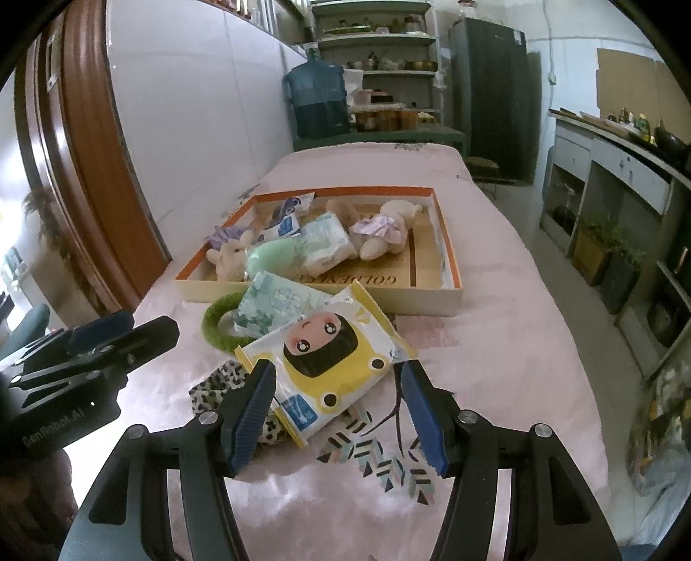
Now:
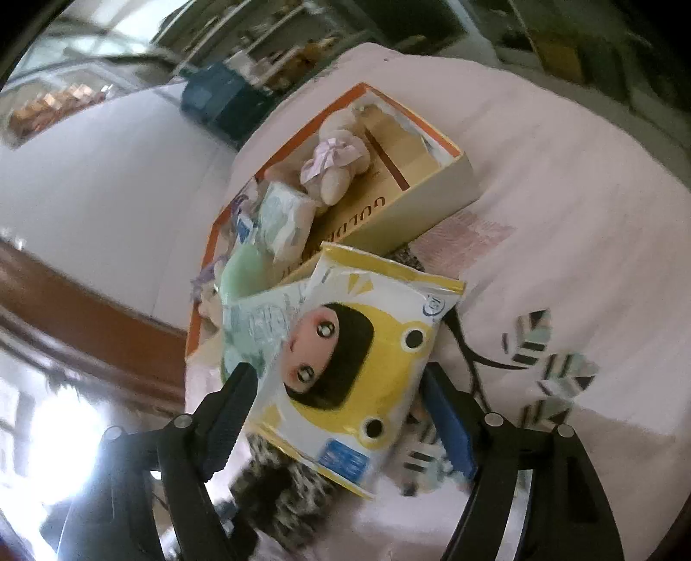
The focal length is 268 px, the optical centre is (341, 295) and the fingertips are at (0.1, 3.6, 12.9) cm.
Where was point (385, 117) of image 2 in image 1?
[428, 224]
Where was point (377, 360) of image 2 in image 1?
[350, 363]
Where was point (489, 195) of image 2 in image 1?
[459, 318]
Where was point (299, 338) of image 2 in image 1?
[310, 323]
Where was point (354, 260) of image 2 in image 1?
[366, 302]
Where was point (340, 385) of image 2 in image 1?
[321, 364]
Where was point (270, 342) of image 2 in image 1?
[282, 314]
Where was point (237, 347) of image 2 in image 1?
[256, 302]
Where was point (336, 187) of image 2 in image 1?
[374, 251]
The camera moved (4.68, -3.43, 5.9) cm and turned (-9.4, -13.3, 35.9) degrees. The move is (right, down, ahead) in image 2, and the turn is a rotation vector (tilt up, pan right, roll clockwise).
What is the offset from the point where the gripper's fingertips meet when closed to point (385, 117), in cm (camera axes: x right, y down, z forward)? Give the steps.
Same point in image 1: (428, 224)
Lens distortion: too large to triangulate
Depth by eye ≈ 22.3 cm
Right of the camera ≈ 4.5 cm
Down from the camera ≈ -17.9 cm
From the fingertips = (right, down, depth) - fingertips = (4.5, -17.9, 22.3) - (0.1, 3.6, 12.9) = (4.4, -21.5, 9.4) cm
If I closed now, would that point be between the fingertips? no
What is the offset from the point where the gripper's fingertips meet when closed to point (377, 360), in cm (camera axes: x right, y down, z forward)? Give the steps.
Same point in image 1: (350, 363)
Lens distortion: small
Corrected for the turn = (350, 363) rotated by (9.4, 13.3, -35.9) degrees = (435, 285)
Shift in y = 285 - 360 = -75 px
Pixels from centre = 285 - 295 = -10 px
Depth = (focal length * move down - pixels from centre * move ahead) / shift = (268 * (-3.43) - (-10) * 5.9) / (-75) = (-919.24 - (-59)) / (-75) = -860.24 / (-75) = 11.5 cm
Right of the camera = (x - centre x) * depth / focal length = (377 - 341) * 11.5 / 268 = 1.5 cm
Down from the camera = (y - centre y) * depth / focal length = (360 - 295) * 11.5 / 268 = 2.8 cm
From the fingertips = (right, down, depth) - fingertips = (1.5, 2.8, 11.5) - (0.1, 3.6, 12.9) = (1.4, -0.8, -1.4) cm
If I closed now, would that point be between the fingertips? maybe
